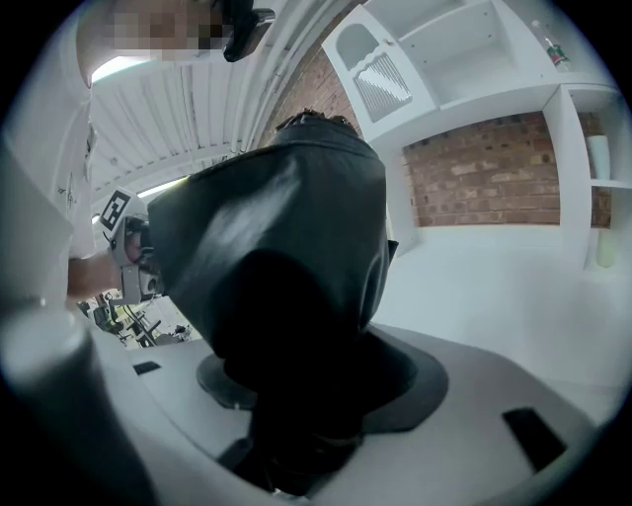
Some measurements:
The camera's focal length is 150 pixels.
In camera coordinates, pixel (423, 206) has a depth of 67 cm.
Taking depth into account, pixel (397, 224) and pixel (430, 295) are 36 cm apart.
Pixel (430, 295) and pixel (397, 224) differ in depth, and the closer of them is pixel (430, 295).
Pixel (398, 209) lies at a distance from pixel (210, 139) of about 279 cm.
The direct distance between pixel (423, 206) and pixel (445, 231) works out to 19 cm.
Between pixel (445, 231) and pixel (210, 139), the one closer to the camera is pixel (445, 231).
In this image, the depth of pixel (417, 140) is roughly 51 cm.
